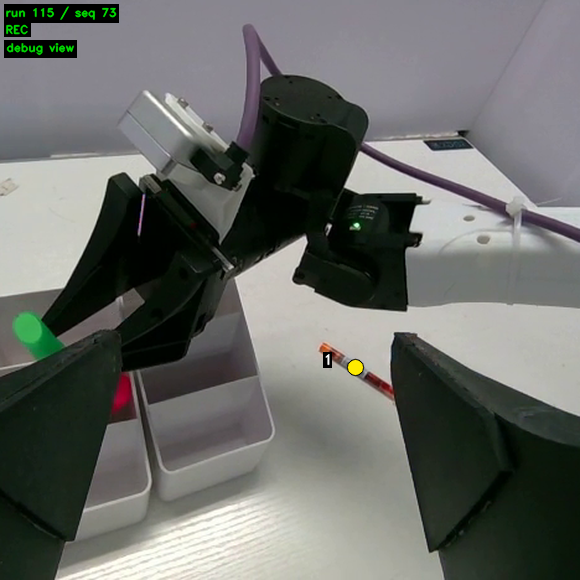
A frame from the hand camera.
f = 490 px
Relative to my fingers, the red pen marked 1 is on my right.
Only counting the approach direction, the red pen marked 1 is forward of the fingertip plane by one hundred ninety millimetres.
